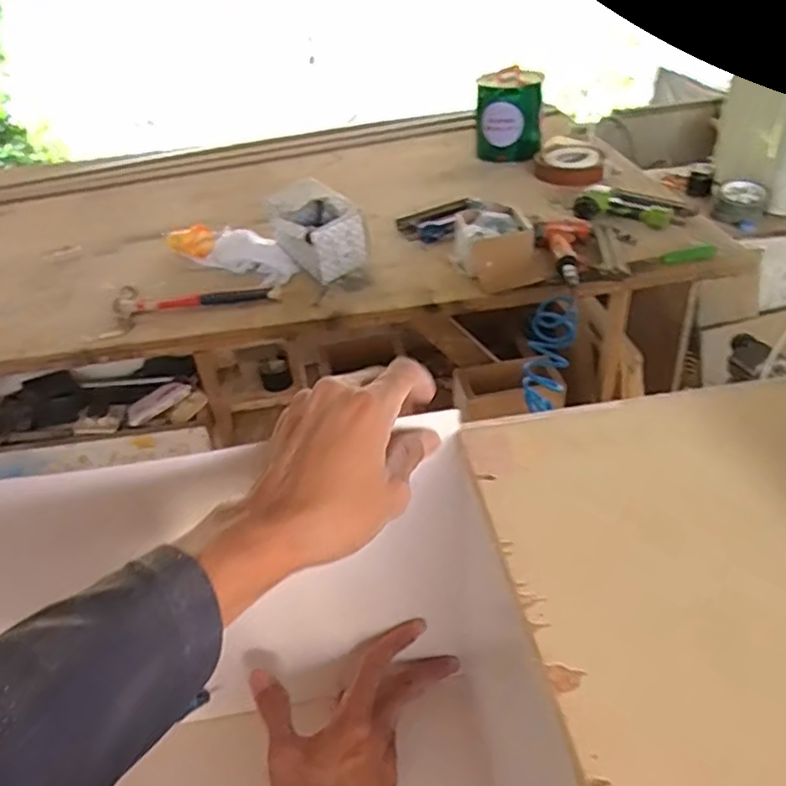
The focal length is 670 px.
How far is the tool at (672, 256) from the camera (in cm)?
129.4
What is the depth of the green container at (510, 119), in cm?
175.9
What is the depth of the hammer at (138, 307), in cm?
131.9
